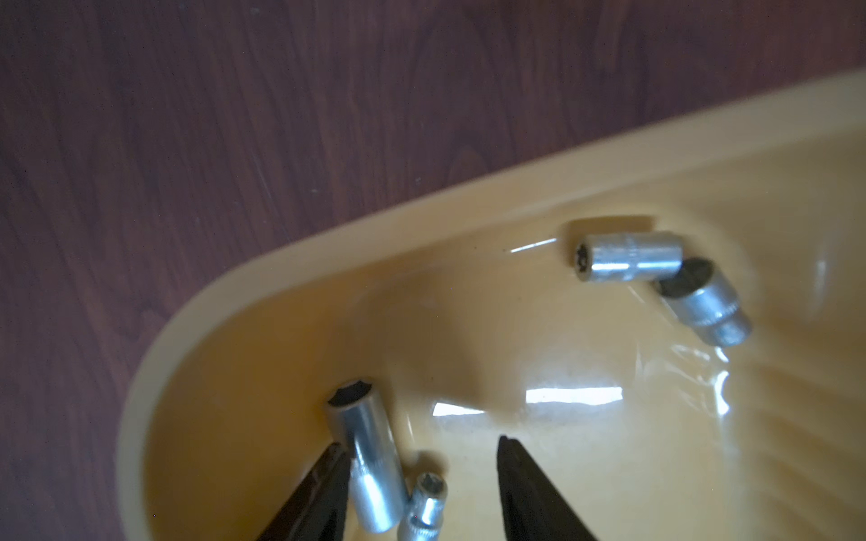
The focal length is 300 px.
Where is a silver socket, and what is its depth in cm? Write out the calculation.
Pixel: (618, 256)
Edges: (628, 233), (629, 280)
Span in the image = sqrt((629 - 628)^2 + (280 - 233)^2) = 47 px
Actual span: about 1.4 cm
Depth = focal length * actual span / span in the image = 300 * 1.4 / 47 = 8.9 cm
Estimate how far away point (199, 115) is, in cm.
11.0
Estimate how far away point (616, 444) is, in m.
0.113
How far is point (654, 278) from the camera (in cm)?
9.7
